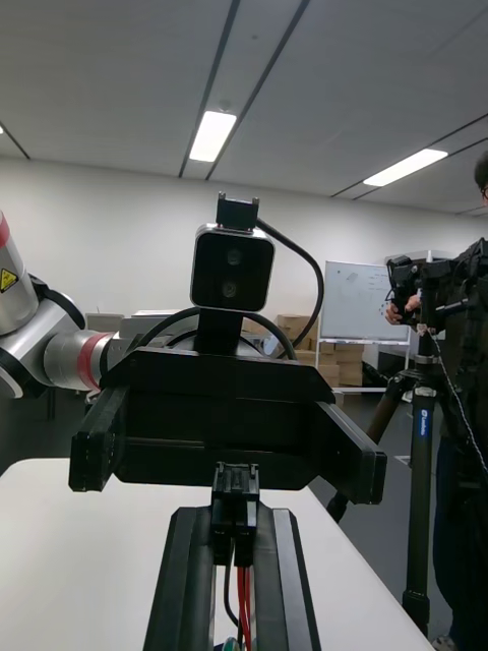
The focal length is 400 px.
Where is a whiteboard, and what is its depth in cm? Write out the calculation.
Pixel: (351, 301)
Opposite edges: (363, 338), (368, 264)
Apparent size = sqrt((368 - 363)^2 + (338 - 264)^2) = 74 px
Actual size ≈ 93.8 cm
Depth = focal length * actual size / apparent size = 400 * 93.8 / 74 = 507.0 cm
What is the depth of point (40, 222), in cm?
501.4
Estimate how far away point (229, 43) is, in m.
2.91
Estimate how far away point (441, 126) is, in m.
3.93
